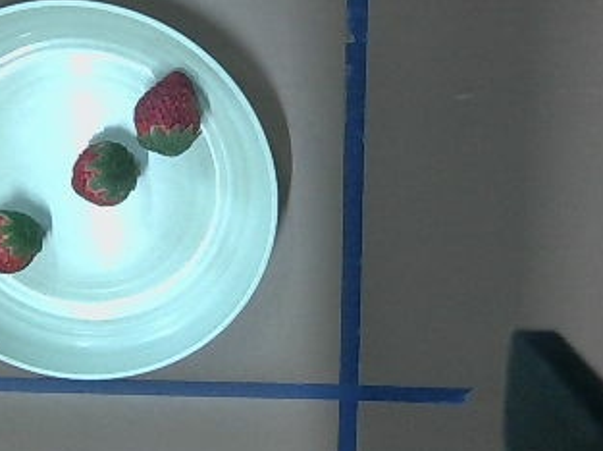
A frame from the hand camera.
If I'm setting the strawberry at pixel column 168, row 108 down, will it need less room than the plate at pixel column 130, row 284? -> yes
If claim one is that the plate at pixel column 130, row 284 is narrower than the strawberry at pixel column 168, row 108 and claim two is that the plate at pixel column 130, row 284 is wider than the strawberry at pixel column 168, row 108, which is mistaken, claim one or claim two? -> claim one
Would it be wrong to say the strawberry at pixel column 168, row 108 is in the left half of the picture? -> no
